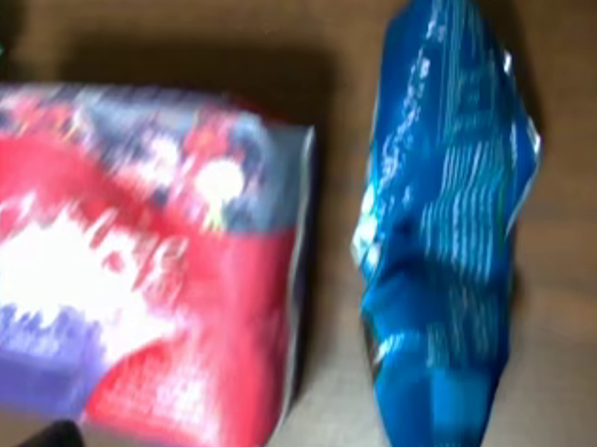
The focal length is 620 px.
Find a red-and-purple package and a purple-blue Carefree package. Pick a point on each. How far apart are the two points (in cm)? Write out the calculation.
Red-and-purple package: at (129, 190), depth: about 19.7 cm
Purple-blue Carefree package: at (453, 152), depth: about 18.6 cm
Offset in the image plane: about 10.2 cm
Depth offset = 19.7 - 18.6 = 1.1 cm
Total distance = sqrt(offset in the image plane^2 + depth offset^2) = sqrt(10.2^2 + 1.1^2) = 10.3 cm
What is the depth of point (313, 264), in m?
0.244
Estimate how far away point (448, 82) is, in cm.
18.1
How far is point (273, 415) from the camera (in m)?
0.213
